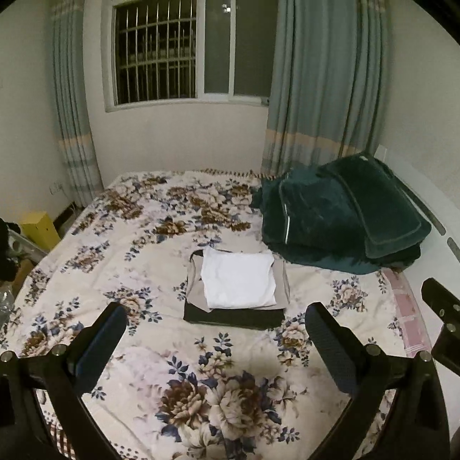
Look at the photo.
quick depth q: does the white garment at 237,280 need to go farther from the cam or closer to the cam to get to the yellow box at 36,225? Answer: farther
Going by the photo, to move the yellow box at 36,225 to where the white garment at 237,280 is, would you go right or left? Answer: right
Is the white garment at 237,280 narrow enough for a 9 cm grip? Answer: no
